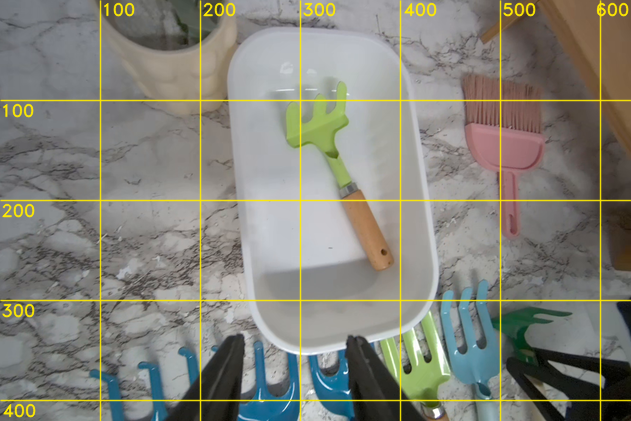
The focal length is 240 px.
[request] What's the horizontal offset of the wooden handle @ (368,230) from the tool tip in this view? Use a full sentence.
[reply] The side-to-side move that centers the gripper on the wooden handle @ (368,230) is 7.4 centimeters to the right.
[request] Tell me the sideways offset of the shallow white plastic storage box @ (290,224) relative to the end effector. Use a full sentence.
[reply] The horizontal offset in the image from the tool tip to the shallow white plastic storage box @ (290,224) is 0.4 centimeters to the left.
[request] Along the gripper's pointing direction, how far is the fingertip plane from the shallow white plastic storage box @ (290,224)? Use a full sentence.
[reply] Looking down the gripper's axis, the fingertips are behind the shallow white plastic storage box @ (290,224) by 15.2 centimeters.
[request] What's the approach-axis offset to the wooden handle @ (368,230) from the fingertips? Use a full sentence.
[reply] Along the tool axis, the wooden handle @ (368,230) sits beyond the tool tip by 14.3 centimeters.
